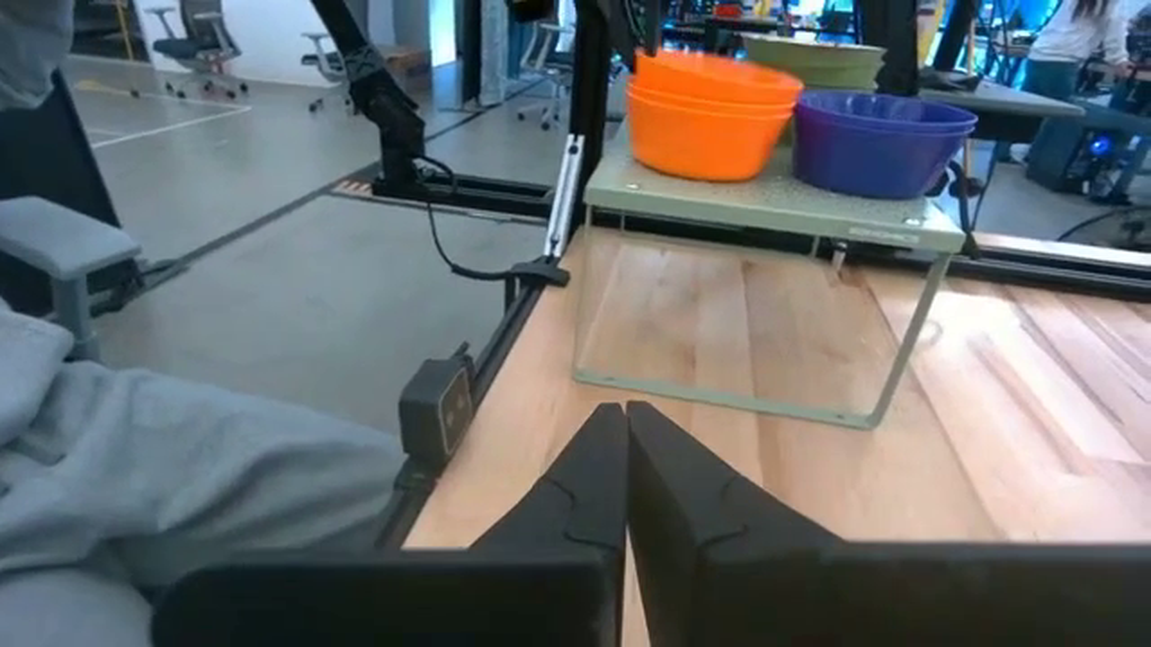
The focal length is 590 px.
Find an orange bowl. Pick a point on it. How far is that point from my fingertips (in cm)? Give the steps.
Where the fingertips would meet: at (627, 428), depth ~ 10.9 cm
Orange bowl: at (696, 144), depth ~ 39.3 cm
Forward = object depth - fingertip depth = 39.3 - 10.9 = 28.4 cm
Right of the fingertips ~ 7.5 cm
Down from the fingertips ~ -14.3 cm
Distance = sqrt(forward**2 + right**2 + down**2) = sqrt(28.4**2 + 7.5**2 + (-14.3)**2) = 32.7 cm
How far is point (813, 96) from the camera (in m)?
0.442
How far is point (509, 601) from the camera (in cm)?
3.5
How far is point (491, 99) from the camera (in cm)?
556.1
